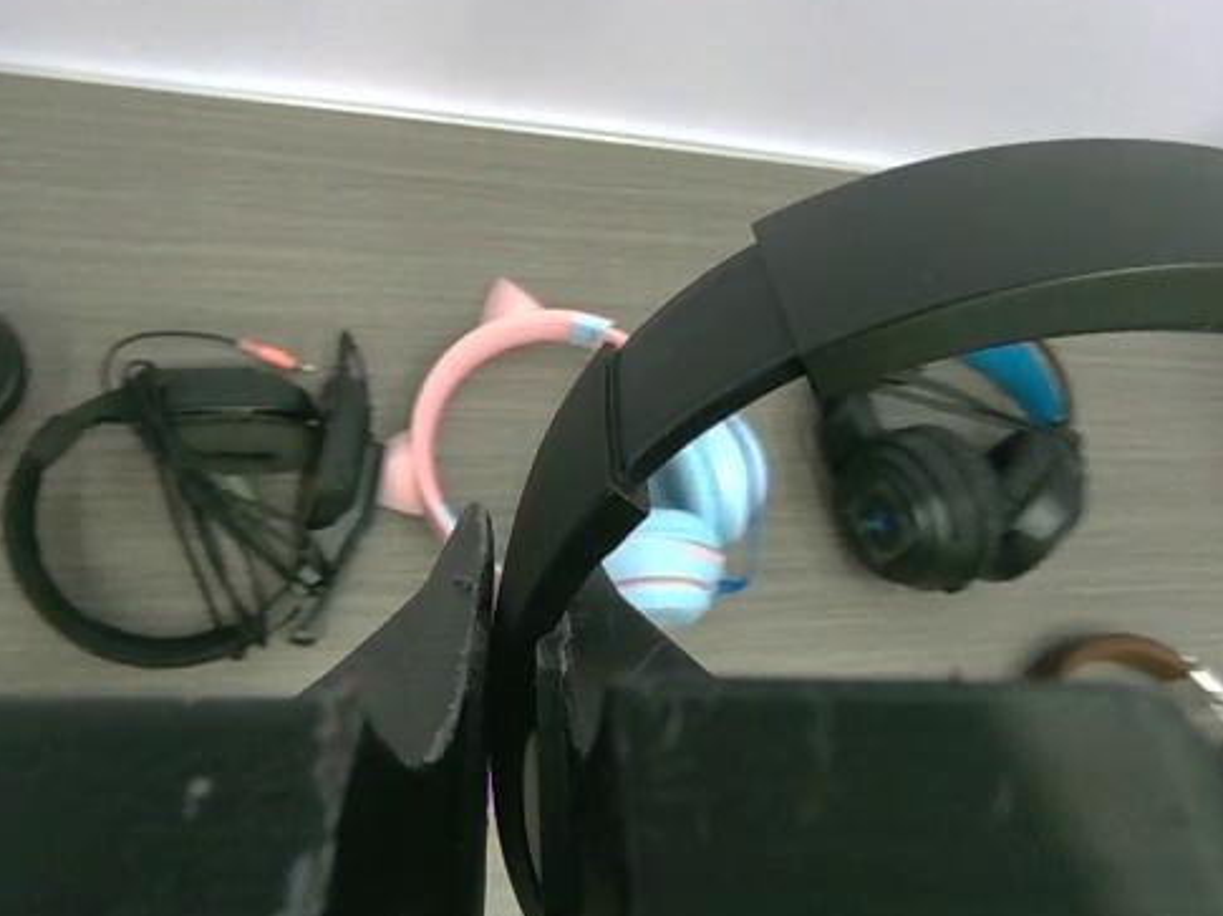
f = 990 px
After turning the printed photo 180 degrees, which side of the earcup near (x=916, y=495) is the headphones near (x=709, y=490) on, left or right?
Right.
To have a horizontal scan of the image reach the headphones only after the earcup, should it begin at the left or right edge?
Right.
